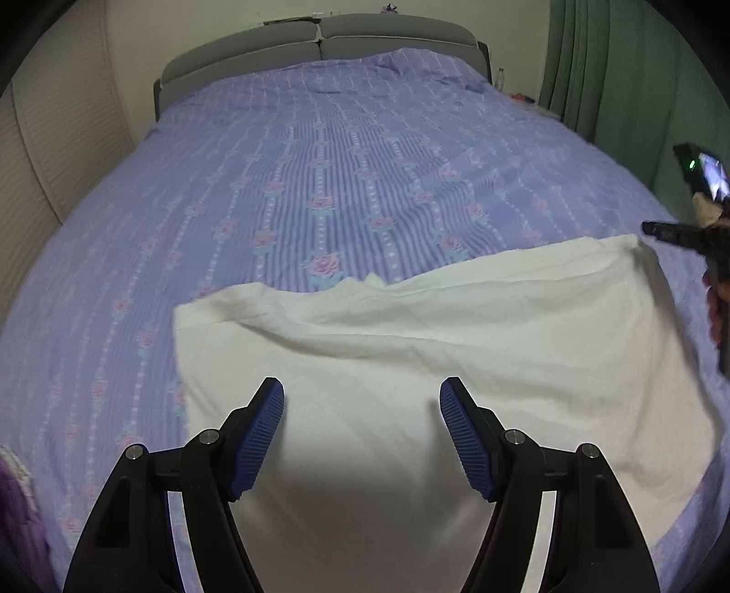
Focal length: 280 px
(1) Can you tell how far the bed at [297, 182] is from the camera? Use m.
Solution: Maybe 0.26 m.
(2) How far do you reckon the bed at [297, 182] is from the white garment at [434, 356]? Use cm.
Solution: Roughly 22 cm.
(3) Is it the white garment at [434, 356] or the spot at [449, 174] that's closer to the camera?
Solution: The white garment at [434, 356].
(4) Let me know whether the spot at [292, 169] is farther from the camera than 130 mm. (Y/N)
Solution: Y
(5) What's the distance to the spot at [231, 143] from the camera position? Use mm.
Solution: About 389 mm.
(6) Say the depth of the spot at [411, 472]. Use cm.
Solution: It's roughly 11 cm from the lens.
